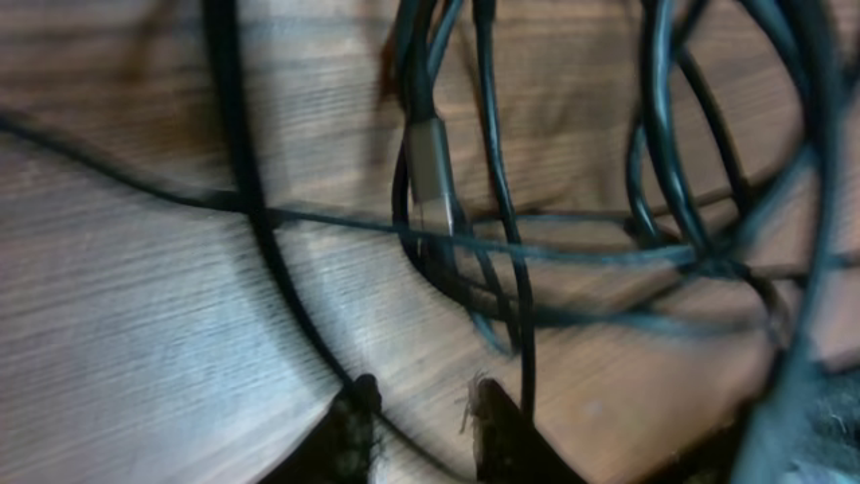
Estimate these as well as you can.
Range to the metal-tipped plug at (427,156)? Estimated at 13.8 cm.
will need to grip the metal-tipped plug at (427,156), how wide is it It's about 1.4 cm across.
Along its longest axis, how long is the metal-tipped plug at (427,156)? Estimated 3.6 cm.
